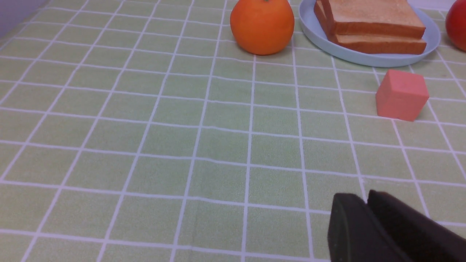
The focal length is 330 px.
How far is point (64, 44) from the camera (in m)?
0.388
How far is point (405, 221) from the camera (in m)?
0.096
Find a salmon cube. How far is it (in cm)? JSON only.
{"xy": [401, 95], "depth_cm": 31.6}
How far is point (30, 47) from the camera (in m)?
0.378
